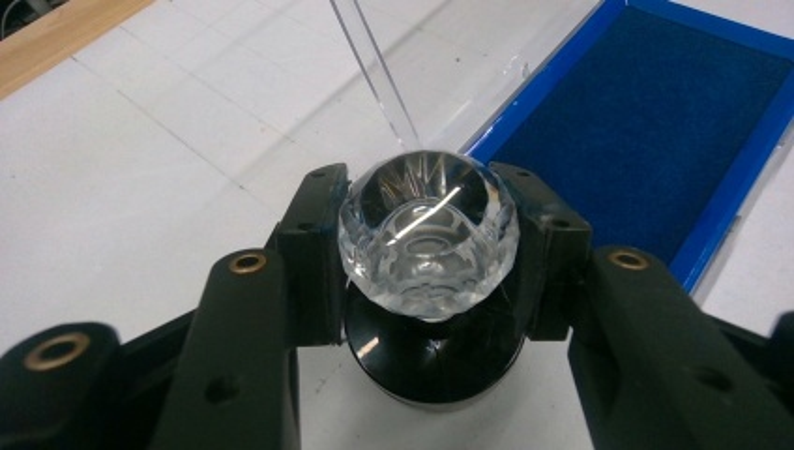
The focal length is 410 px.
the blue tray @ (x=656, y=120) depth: 148 millimetres
